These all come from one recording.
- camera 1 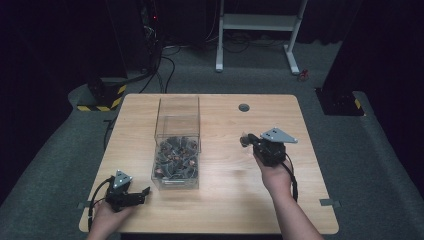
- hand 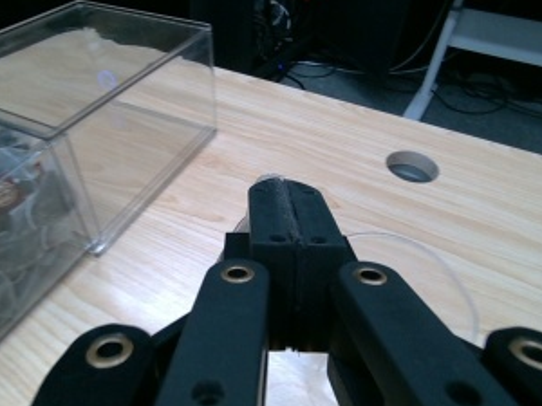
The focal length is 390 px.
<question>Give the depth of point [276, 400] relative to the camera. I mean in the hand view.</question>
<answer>226mm</answer>
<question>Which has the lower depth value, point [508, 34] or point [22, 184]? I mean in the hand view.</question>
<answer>point [22, 184]</answer>
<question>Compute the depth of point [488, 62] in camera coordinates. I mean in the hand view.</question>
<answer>1924mm</answer>
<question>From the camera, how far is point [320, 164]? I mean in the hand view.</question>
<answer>385mm</answer>
